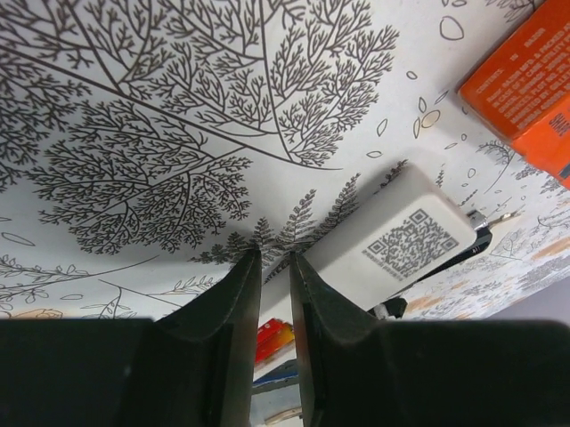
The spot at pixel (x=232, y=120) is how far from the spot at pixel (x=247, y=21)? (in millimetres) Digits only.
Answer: 24
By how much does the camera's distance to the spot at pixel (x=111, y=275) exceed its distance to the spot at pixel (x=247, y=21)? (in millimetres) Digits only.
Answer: 54
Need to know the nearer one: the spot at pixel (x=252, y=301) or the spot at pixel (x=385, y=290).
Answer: spot at pixel (x=252, y=301)
